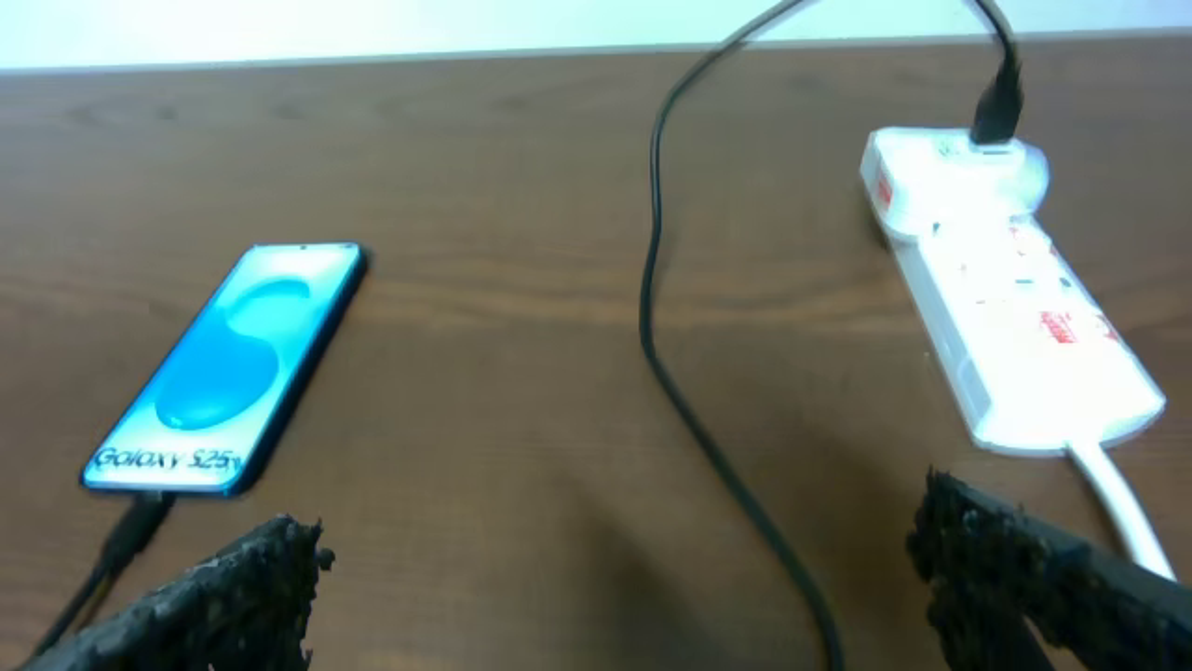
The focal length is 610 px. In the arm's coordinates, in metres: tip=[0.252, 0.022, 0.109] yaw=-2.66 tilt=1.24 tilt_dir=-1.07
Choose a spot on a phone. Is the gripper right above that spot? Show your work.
Phone: at (189, 444)
Going straight down, the gripper lands: below the image
Offset right in the image ≈ -0.177 m
Offset up in the image ≈ 0.107 m
Image right, in the arm's axes = (cos(yaw), sin(yaw)) = (cos(-2.66), sin(-2.66)) = (-0.886, -0.463)
Image up, in the arm's axes = (-sin(yaw), cos(yaw)) = (0.463, -0.886)
Move = offset right * image right + offset up * image up = -0.177 * (-0.886, -0.463) + 0.107 * (0.463, -0.886) = (0.206, -0.013) m
Target = tip + move = (0.252, 0.022) + (0.206, -0.013) = (0.458, 0.009) m
Length of the move = sqrt(0.206^2 + (-0.013)^2) = 0.206 m
Lined up (within 0.02 m)? 0.206 >= 0.02, so no
